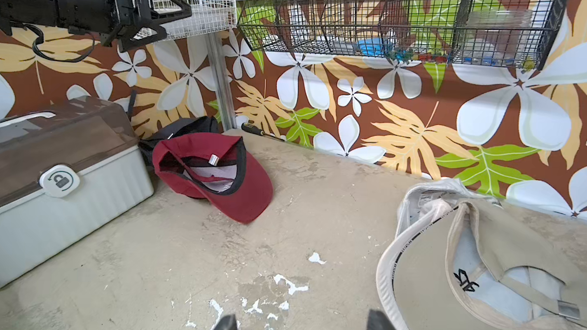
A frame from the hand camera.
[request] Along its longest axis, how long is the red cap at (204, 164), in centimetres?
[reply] 25.7 cm
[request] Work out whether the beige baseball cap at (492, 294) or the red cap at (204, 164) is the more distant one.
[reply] the red cap
